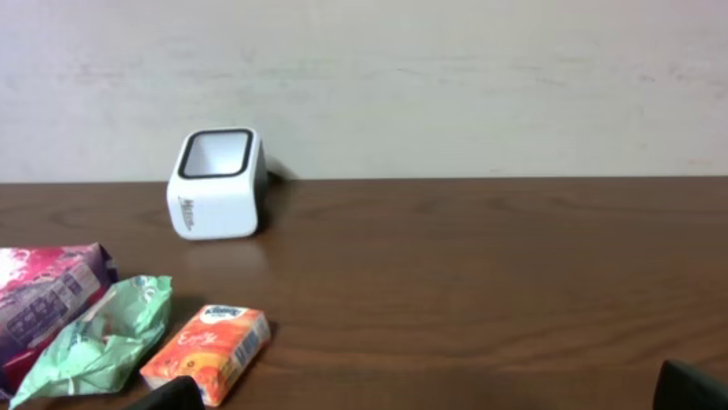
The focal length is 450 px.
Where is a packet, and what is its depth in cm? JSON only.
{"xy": [84, 366], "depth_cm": 28.0}
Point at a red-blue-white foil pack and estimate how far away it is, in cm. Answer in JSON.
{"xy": [44, 282], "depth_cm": 32.0}
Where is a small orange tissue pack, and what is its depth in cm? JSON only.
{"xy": [207, 354], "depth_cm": 29.5}
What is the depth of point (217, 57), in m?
0.542
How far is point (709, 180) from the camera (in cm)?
60.5
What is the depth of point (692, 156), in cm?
60.7
